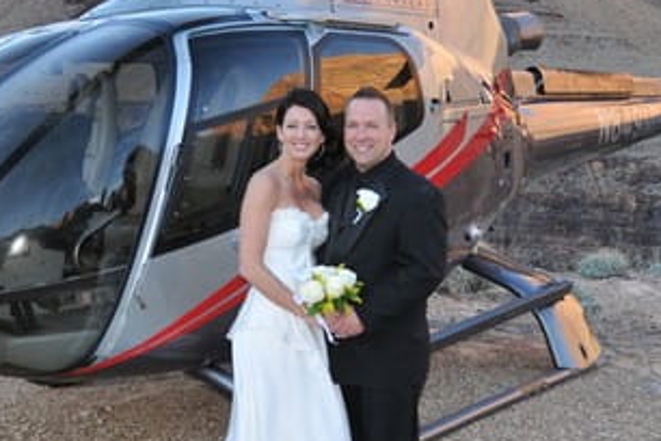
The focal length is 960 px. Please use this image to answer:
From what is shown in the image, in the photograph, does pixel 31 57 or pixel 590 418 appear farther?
pixel 590 418

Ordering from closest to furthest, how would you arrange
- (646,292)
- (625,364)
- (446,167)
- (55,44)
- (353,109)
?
(353,109)
(55,44)
(446,167)
(625,364)
(646,292)

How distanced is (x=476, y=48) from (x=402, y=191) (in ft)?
9.55

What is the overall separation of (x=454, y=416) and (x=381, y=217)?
213cm

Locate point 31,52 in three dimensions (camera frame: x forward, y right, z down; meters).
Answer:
(4.01, -1.25, -0.70)

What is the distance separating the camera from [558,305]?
6.48 metres

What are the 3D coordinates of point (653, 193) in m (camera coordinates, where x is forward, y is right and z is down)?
(32.44, 10.80, -0.91)

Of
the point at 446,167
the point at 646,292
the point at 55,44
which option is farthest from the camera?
the point at 646,292

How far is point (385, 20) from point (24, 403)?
299 cm

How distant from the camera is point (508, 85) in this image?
634 cm

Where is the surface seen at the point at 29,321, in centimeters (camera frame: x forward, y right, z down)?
(362, -114, 38)

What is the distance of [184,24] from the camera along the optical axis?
416 centimetres

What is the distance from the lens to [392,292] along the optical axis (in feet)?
10.9

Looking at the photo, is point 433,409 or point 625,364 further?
point 625,364

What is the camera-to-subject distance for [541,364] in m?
6.78

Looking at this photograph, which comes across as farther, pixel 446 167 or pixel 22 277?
pixel 446 167

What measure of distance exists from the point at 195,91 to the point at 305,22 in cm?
92

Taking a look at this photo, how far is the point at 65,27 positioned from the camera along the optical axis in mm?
4257

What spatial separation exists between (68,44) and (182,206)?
864 millimetres

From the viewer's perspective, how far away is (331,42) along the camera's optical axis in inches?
183

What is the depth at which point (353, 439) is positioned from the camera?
12.2 ft

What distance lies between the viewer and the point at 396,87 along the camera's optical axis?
502 cm

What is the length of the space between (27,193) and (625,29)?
235 feet
